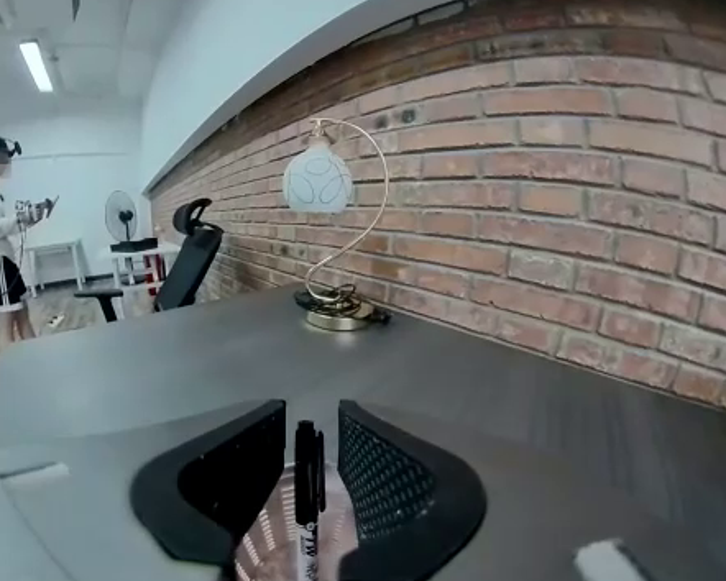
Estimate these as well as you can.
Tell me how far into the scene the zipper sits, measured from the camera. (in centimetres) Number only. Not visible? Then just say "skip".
skip
Give a pixel on a desk lamp, and its distance along the optical axis in centimetres. Not visible? Then just say "skip".
(321, 179), 38.7 centimetres
Need the closer of point (257, 329) and point (307, 102) to the camera.
point (257, 329)
